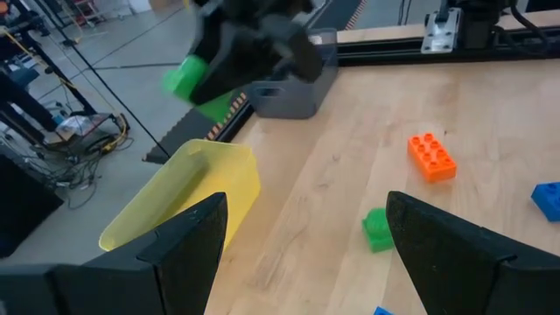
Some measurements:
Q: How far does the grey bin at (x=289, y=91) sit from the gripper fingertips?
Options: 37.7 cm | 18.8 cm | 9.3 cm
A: 37.7 cm
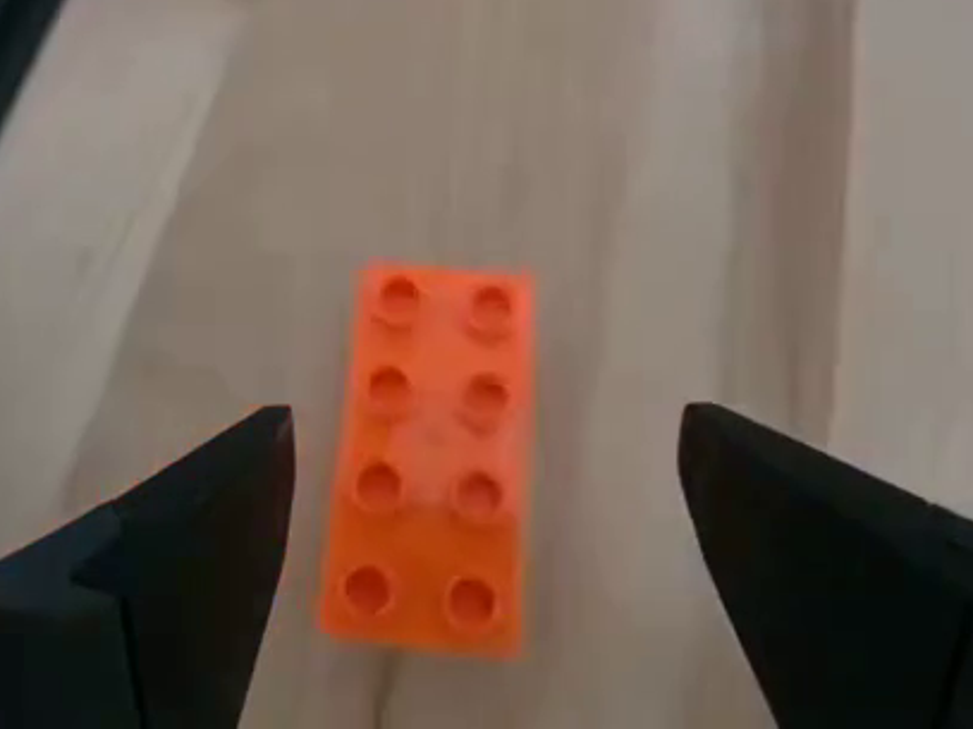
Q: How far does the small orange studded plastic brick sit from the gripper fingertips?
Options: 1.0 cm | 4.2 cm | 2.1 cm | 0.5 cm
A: 2.1 cm
